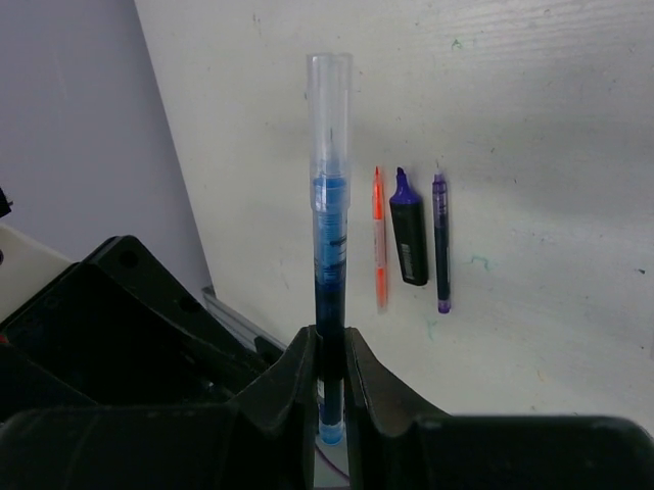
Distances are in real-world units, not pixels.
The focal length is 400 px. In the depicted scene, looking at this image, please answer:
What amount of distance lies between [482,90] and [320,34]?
152 mm

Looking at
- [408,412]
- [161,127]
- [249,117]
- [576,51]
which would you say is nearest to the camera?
[408,412]

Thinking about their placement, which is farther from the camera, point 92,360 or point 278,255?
point 278,255

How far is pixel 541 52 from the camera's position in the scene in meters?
0.213

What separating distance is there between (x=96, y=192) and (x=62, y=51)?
200mm

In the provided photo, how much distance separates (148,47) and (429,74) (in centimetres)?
48.9

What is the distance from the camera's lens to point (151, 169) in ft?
2.206

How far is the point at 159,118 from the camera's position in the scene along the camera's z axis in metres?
0.660

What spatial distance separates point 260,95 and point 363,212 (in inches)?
6.77

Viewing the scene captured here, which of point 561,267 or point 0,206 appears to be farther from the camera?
point 561,267

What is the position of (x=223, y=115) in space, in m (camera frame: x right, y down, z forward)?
(-0.136, -0.165, 0.486)

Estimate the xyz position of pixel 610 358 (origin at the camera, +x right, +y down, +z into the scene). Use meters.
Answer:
(0.171, 0.067, 0.246)

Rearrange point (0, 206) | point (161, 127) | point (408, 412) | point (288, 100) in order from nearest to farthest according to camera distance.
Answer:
point (408, 412), point (0, 206), point (288, 100), point (161, 127)

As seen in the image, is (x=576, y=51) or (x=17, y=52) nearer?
(x=576, y=51)

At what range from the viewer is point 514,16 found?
0.710ft

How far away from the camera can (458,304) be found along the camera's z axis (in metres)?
0.322

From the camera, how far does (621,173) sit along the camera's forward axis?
0.676 ft

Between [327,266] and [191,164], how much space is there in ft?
1.826

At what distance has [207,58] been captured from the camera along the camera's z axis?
1.527 feet

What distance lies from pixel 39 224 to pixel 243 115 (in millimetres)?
377

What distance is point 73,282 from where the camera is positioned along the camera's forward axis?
0.541ft

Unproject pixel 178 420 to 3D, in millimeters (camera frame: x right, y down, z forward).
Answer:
(-14, 16, 37)

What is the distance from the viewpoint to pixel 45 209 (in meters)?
0.587
